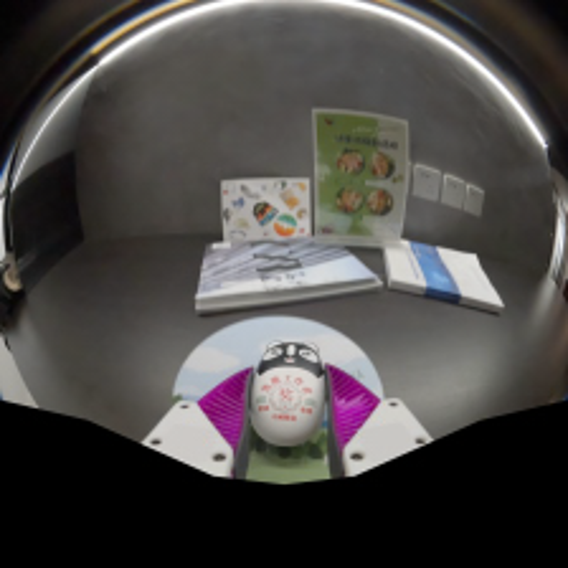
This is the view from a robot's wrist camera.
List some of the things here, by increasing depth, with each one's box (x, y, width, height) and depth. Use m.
1. round printed mat: [172, 317, 211, 84]; 0.255 m
2. white gray book: [383, 241, 122, 71]; 0.366 m
3. white gray book: [195, 238, 188, 76]; 0.375 m
4. green menu sign: [312, 109, 96, 137]; 0.395 m
5. white wall socket: [441, 175, 26, 35]; 0.448 m
6. white wall socket: [413, 165, 28, 35]; 0.453 m
7. white illustrated card: [221, 178, 91, 63]; 0.508 m

